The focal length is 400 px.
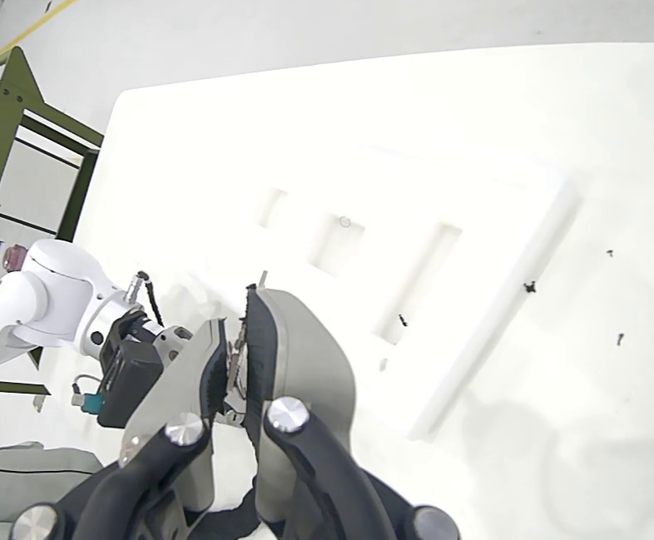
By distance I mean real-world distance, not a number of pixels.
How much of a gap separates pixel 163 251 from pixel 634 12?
3.408ft

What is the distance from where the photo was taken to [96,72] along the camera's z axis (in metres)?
2.438

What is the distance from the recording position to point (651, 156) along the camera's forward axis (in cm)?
29.2

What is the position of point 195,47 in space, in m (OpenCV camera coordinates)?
(-0.591, -0.996, 1.795)

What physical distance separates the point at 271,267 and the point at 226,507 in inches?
10.57

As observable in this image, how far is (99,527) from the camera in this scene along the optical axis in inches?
2.16

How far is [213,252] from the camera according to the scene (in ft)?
1.433

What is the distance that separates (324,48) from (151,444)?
1.475m

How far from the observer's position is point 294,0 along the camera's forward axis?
1.493m

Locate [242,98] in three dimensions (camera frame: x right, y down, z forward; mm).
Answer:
(-113, -221, 528)

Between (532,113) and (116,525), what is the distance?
1.228 feet

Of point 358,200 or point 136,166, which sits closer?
point 358,200

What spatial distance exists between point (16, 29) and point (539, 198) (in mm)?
5783

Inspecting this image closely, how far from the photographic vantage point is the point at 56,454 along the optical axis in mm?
852

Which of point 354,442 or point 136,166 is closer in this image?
point 354,442

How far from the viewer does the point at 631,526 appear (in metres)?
0.244

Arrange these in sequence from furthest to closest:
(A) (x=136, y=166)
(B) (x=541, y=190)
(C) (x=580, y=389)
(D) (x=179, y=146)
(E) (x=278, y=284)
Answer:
(A) (x=136, y=166) → (D) (x=179, y=146) → (E) (x=278, y=284) → (B) (x=541, y=190) → (C) (x=580, y=389)

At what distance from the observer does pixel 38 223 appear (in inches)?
63.74

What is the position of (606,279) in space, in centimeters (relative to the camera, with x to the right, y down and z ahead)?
(18.1, 0.7, 28.8)

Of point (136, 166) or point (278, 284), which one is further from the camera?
point (136, 166)

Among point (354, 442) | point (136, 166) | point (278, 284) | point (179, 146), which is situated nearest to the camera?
point (354, 442)

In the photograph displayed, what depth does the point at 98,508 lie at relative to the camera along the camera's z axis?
0.058 metres

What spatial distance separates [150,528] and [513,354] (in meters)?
0.290
